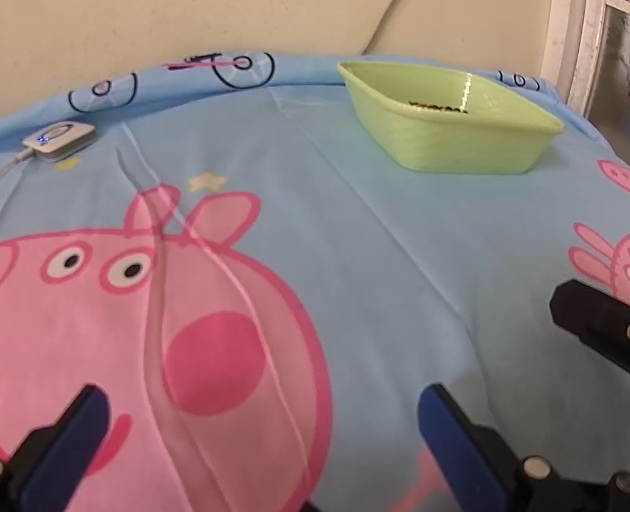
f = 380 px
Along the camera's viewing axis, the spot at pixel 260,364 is 14.3 cm out.
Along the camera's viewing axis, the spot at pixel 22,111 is 31.1 cm out.
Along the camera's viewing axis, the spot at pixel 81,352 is 13.8 cm out.
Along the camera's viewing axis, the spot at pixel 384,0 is 40.8 cm out.
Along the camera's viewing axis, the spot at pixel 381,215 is 22.5 cm out.
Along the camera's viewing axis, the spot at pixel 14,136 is 31.1 cm out.
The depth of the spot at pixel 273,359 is 14.5 cm.
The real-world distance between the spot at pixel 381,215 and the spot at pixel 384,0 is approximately 36.6 cm.
